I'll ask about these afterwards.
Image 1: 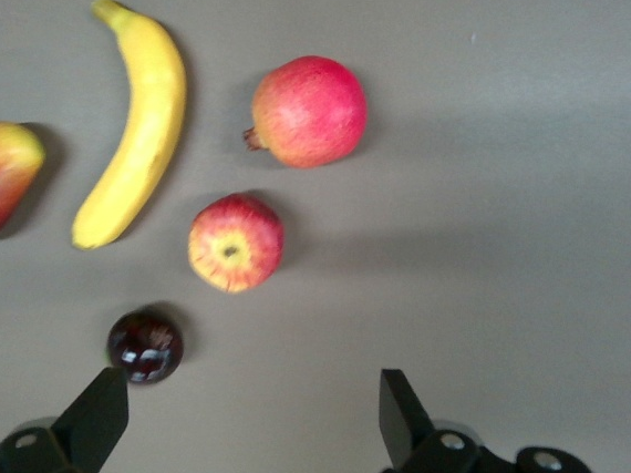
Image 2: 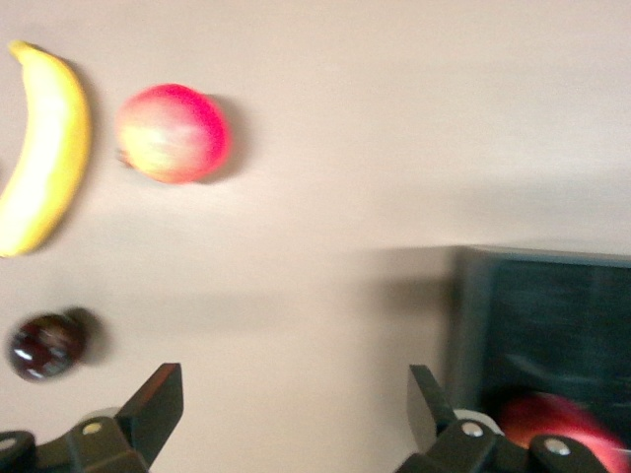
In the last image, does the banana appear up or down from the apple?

Up.

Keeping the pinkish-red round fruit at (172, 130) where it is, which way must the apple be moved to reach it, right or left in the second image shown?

Left.

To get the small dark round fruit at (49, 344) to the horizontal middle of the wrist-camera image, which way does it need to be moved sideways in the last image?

Right.

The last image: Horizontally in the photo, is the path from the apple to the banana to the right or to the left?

Left.

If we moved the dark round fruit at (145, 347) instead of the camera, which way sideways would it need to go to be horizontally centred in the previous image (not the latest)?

Right.

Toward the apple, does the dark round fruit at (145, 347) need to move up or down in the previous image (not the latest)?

Up.

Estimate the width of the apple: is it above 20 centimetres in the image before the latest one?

Nope.

